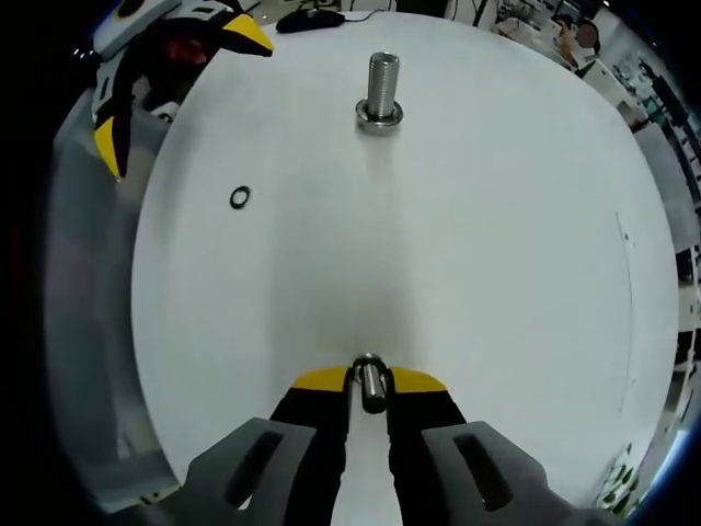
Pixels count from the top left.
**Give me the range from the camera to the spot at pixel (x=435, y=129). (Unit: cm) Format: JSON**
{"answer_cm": 16.4}

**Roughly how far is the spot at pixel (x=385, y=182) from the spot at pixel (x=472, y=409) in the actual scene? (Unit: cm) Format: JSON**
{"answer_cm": 17.2}

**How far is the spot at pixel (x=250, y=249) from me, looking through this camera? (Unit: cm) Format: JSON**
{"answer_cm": 14.6}

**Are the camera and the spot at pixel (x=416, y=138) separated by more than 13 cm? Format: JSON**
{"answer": true}

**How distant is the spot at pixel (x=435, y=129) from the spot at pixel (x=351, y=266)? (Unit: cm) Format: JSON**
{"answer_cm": 13.7}

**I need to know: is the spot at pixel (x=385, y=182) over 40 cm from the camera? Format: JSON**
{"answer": false}

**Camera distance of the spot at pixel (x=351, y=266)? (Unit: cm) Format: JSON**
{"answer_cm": 14.3}

